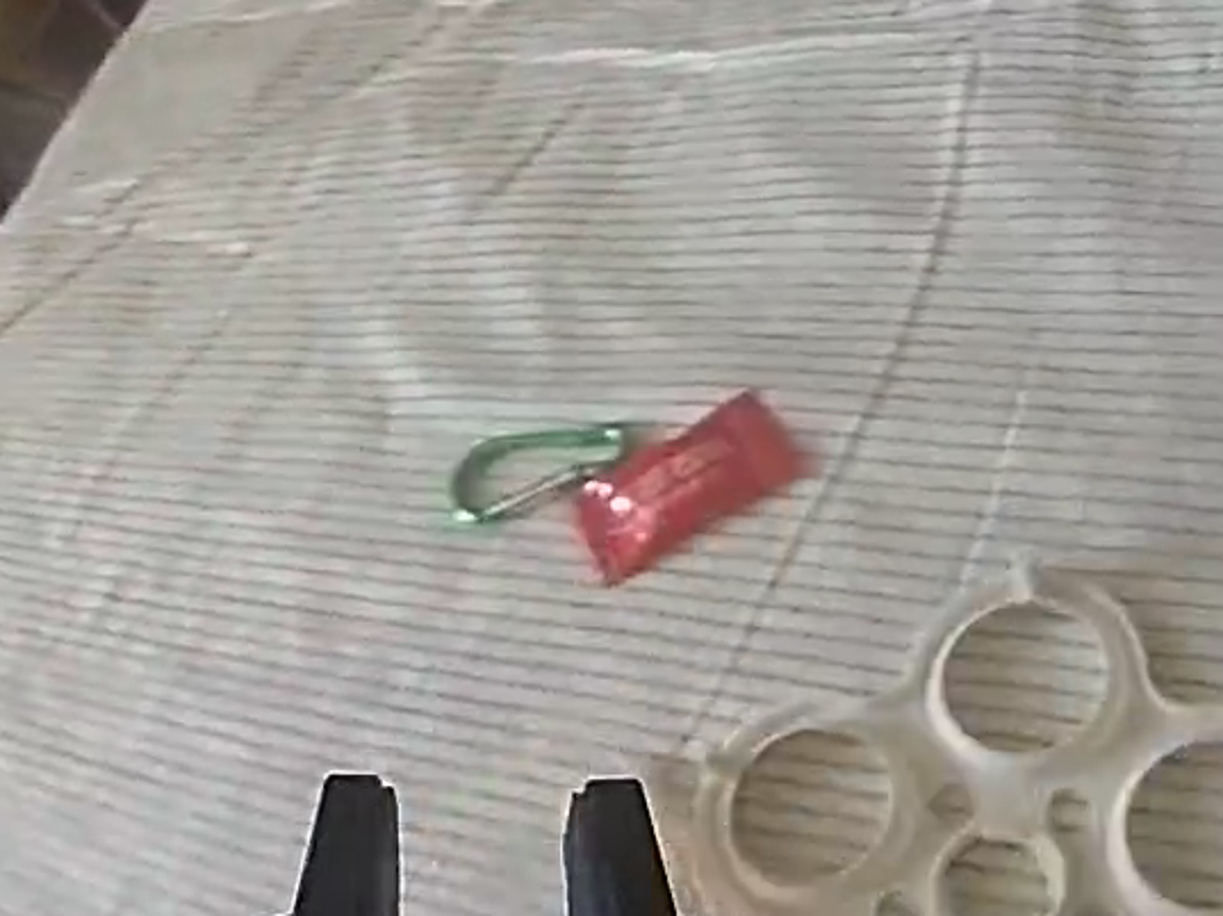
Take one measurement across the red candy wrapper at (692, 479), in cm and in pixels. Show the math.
True size ≈ 4.8 cm
Endpoints: (586, 542), (783, 426)
Size in the image = √((783 - 586)² + (542 - 426)²) = 229 px
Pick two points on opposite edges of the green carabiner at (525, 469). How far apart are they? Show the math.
True size ≈ 4.8 cm
Endpoints: (447, 496), (646, 430)
Size in the image = √((646 - 447)² + (496 - 430)²) = 210 px
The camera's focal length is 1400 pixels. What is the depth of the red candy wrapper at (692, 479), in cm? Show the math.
Distance = focal length · true size / size in the image = 1400 · 4.8 / 229 = 29.3 cm
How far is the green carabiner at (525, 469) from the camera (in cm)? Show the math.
Distance = focal length · true size / size in the image = 1400 · 4.8 / 210 = 32.0 cm
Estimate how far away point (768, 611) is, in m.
0.269
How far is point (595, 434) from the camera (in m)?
0.312
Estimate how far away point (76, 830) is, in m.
0.321
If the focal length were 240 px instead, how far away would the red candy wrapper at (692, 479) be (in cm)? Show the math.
Distance = focal length · true size / size in the image = 240 · 4.8 / 229 = 5.0 cm
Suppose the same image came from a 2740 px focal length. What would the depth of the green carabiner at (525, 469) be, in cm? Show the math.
Distance = focal length · true size / size in the image = 2740 · 4.8 / 210 = 62.6 cm
